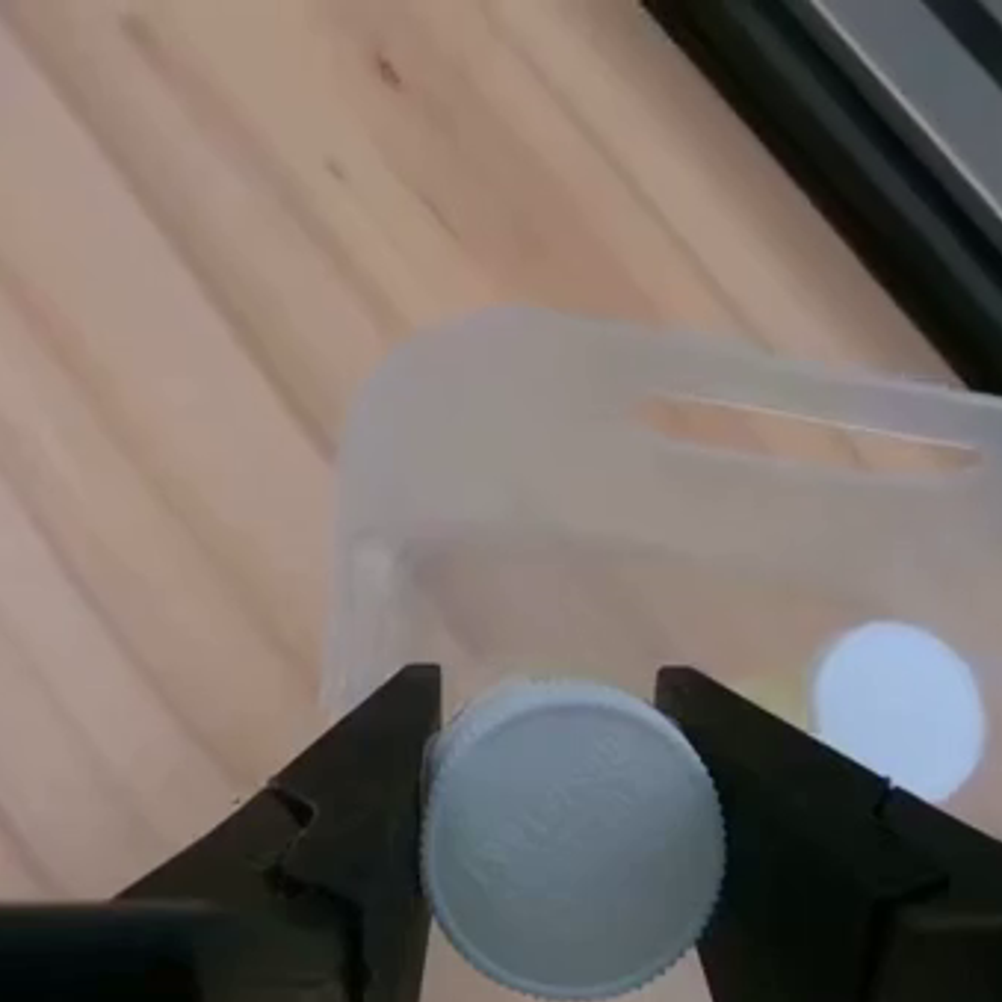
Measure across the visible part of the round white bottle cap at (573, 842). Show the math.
True span ≈ 2.7 cm
Edge pixels: (573, 681), (573, 997)
Span in pixels = 997 - 681 = 316 px
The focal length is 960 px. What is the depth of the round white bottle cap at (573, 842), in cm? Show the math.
Distance from the camera = focal length * true span / span in pixels = 960 * 2.7 / 316 = 8.2 cm
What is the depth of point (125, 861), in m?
0.185
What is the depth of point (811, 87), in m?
0.226
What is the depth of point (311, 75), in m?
0.226
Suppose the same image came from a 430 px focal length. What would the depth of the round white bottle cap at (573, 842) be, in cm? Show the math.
Distance from the camera = focal length * true span / span in pixels = 430 * 2.7 / 316 = 3.7 cm
